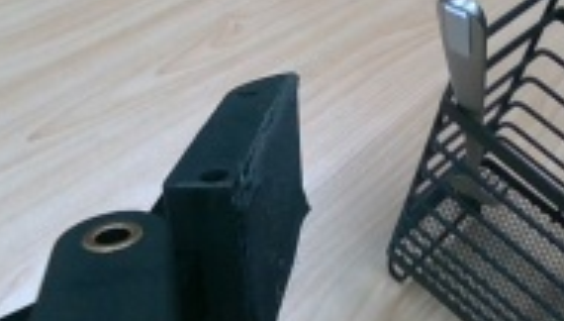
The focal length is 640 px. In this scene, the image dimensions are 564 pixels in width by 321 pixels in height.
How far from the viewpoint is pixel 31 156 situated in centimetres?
34.2

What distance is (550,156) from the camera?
35.8 cm

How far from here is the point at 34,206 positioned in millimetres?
323

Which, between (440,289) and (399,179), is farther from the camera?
(399,179)

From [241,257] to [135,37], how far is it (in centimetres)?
33.8

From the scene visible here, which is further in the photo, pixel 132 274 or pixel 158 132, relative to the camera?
pixel 158 132

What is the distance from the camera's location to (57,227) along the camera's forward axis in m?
0.318

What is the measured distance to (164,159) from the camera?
1.132 ft

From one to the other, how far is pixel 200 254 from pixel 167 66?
31.6 cm

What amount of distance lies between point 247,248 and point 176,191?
0.036 ft

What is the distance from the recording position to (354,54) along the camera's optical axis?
0.407 meters

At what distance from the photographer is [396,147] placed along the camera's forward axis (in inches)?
14.27

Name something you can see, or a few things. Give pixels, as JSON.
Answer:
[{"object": "cutlery handle", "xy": [461, 60]}]

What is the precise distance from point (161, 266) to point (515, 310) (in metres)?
0.253

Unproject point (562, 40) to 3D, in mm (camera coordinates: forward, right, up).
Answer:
(434, 201, 87)

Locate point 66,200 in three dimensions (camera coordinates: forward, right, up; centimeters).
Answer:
(32.7, -9.9, -1.9)

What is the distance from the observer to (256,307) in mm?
86

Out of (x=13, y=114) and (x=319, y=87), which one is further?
(x=319, y=87)
